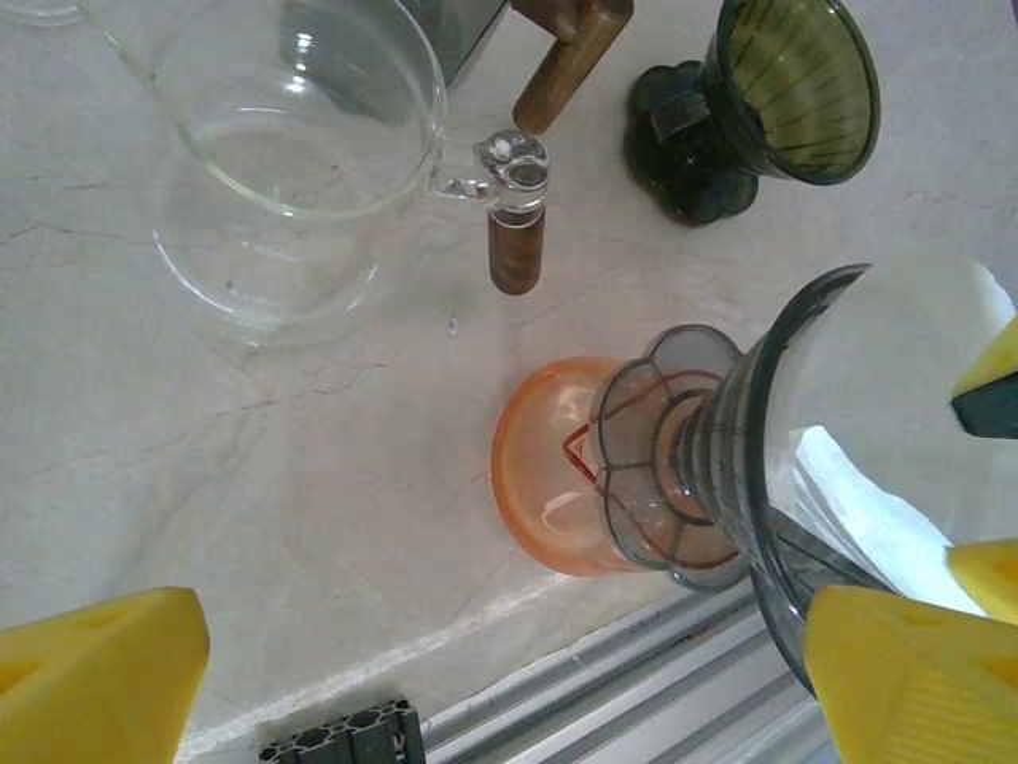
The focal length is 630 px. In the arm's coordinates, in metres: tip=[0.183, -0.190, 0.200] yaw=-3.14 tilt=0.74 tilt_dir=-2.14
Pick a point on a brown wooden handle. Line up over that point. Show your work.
Brown wooden handle: at (567, 64)
Spot straight below the gripper: (303, 530)
Error right in the picture ≈ 0.085 m
Error up in the picture ≈ 0.189 m
Picture right, in the arm's axes = (cos(yaw), sin(yaw)) = (cos(-3.14), sin(-3.14)) = (-1.000, -0.002)
Picture up, in the arm's axes = (-sin(yaw), cos(yaw)) = (0.002, -1.000)
Move = error right * picture right + error up * picture up = 0.085 * (-1.000, -0.002) + 0.189 * (0.002, -1.000) = (-0.085, -0.189) m
New position = tip + move = (0.183, -0.190) + (-0.085, -0.189) = (0.098, -0.379) m
Length of the move = sqrt((-0.085)^2 + (-0.189)^2) = 0.207 m
Lined up before moving (within 0.02 m)? 0.207 >= 0.02, so no
